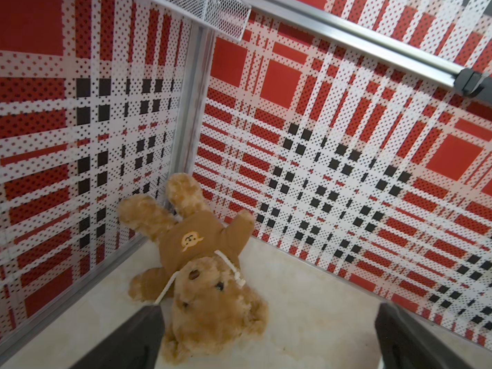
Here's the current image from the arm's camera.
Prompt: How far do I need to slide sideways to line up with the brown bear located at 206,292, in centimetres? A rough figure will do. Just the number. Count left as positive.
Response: 8

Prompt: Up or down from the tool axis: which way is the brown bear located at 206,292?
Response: down

